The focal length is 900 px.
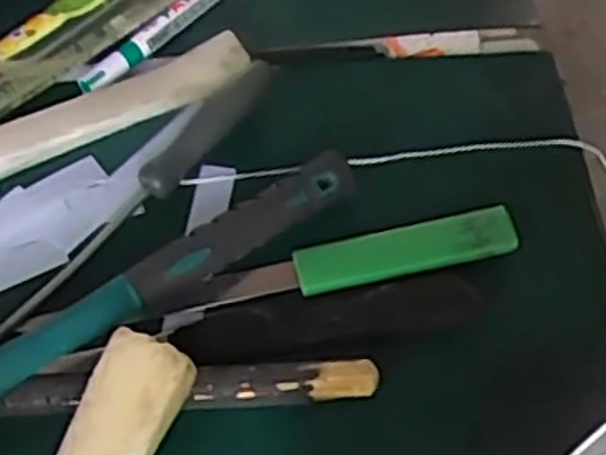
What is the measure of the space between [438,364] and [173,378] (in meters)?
0.14

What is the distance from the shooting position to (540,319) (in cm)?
45.9

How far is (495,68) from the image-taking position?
56.3 centimetres

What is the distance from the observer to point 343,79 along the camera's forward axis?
54.8cm

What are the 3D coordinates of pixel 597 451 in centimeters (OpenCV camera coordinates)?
(9.1, 6.9, 28.3)

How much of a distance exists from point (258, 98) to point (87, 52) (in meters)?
0.11

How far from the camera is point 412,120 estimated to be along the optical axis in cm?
54.9

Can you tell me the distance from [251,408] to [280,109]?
182 millimetres

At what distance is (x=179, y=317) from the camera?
0.47 m

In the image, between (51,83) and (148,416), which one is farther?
(51,83)

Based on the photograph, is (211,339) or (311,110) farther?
(311,110)

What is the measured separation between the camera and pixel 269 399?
43.7 centimetres

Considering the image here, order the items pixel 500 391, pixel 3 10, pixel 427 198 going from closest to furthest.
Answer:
1. pixel 500 391
2. pixel 427 198
3. pixel 3 10

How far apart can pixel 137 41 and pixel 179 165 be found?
0.300ft

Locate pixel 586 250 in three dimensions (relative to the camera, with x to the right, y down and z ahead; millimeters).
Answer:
(147, 12, 478)

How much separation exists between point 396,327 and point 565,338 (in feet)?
0.27

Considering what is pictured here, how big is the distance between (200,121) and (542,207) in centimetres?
19.8

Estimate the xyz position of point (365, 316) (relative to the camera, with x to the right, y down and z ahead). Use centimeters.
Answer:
(3.2, 4.6, 46.8)

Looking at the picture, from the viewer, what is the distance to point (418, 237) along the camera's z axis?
486mm

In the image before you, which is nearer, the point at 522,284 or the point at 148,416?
the point at 148,416

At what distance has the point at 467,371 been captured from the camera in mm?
447

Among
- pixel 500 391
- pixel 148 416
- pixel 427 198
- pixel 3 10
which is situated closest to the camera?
pixel 148 416

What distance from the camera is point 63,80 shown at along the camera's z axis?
53.8cm
